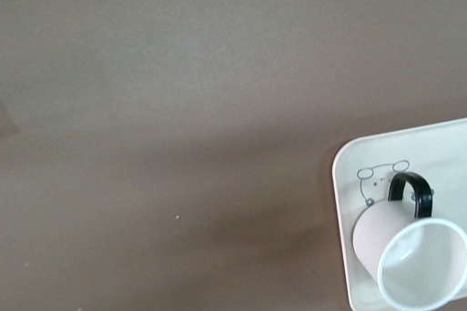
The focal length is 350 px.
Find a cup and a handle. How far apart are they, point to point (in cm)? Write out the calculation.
Cup: at (416, 255), depth ≈ 41.3 cm
Handle: at (422, 191), depth ≈ 31.9 cm
Offset in the image plane ≈ 7.8 cm
Depth offset = 41.3 - 31.9 = 9.4 cm
Straight-line distance = √(offset in the image plane² + depth offset²) = √(7.8² + 9.4²) = 12.2 cm
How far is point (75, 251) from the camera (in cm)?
35.0
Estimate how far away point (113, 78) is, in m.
0.32
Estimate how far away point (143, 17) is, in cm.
30.6
